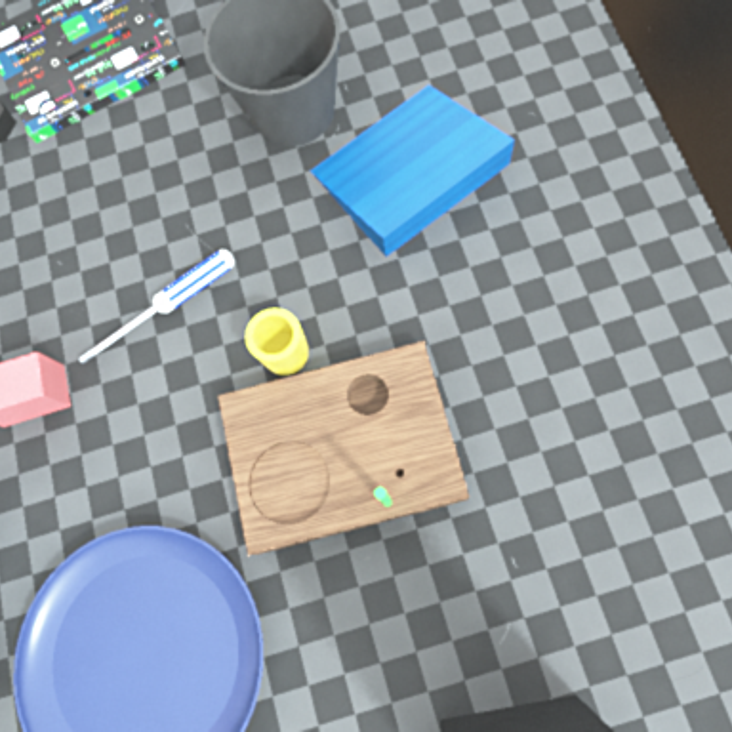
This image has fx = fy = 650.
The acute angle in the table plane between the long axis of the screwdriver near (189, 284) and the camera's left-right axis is 37°.
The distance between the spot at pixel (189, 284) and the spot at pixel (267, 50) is 18 cm.
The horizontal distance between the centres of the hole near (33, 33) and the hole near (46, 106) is 7 cm.
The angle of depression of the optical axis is 73°.
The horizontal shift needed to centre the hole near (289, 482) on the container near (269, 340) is 9 cm.
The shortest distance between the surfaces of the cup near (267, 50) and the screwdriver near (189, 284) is 9 cm.
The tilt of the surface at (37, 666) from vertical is 64°.
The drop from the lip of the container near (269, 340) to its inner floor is 3 cm.
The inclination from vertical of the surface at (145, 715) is 90°.
